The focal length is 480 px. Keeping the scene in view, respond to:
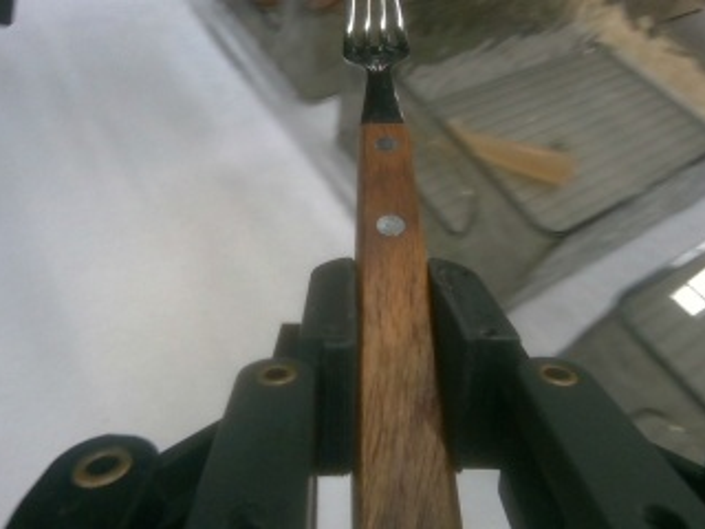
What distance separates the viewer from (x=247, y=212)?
263mm

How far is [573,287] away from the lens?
0.259m

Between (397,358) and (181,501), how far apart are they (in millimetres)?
37

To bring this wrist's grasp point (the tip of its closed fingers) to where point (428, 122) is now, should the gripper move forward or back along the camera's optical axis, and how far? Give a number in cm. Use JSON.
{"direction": "forward", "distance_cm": 9.5}

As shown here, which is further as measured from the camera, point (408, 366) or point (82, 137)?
point (82, 137)

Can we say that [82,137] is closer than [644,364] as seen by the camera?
No

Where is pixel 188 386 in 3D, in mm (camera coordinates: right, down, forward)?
(-72, 54, 209)

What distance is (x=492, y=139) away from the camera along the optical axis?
0.291 meters

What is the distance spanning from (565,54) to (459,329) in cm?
38.0

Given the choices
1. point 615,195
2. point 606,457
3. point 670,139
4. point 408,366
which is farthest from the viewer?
point 670,139

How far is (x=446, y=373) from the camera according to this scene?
7.6 centimetres

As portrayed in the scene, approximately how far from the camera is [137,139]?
283 mm

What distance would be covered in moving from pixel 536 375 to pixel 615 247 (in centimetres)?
24.3

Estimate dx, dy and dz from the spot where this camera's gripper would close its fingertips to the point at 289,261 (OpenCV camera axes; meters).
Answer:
(-0.040, -0.008, 0.137)

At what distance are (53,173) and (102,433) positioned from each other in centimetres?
15.2

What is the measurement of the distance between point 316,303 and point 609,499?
51 mm

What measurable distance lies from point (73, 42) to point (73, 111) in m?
0.070

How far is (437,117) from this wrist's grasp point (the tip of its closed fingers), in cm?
12.0

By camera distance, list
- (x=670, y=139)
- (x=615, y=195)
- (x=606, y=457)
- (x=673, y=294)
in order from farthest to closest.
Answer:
(x=670, y=139) → (x=615, y=195) → (x=673, y=294) → (x=606, y=457)

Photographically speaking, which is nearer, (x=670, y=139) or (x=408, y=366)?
(x=408, y=366)

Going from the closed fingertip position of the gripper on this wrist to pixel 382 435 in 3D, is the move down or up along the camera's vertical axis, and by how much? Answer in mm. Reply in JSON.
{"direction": "down", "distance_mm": 18}

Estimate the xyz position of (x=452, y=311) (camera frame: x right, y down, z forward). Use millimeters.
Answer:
(16, 8, 76)

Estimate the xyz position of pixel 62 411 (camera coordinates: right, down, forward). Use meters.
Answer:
(-0.121, 0.061, 0.197)

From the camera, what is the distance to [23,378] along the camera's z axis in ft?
0.665

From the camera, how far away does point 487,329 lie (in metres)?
0.072

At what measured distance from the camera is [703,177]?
0.251 meters

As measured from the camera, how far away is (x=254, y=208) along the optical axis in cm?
26.5
